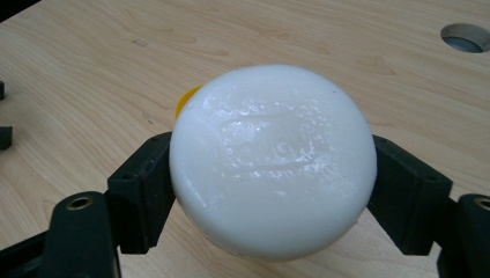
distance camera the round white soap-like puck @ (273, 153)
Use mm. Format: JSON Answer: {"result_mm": 71}
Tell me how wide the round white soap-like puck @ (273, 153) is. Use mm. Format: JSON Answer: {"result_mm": 62}
